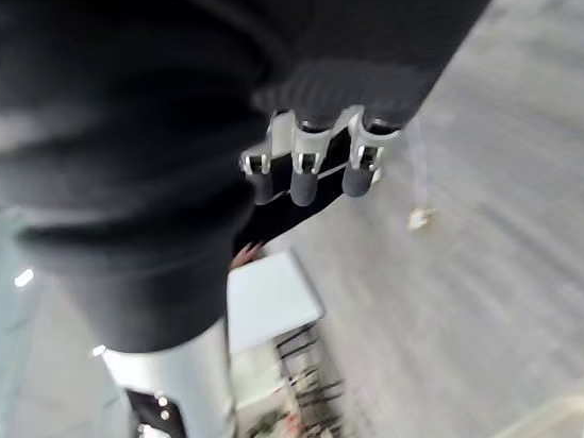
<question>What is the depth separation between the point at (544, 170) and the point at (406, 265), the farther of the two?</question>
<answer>Close to 61.0 centimetres.</answer>
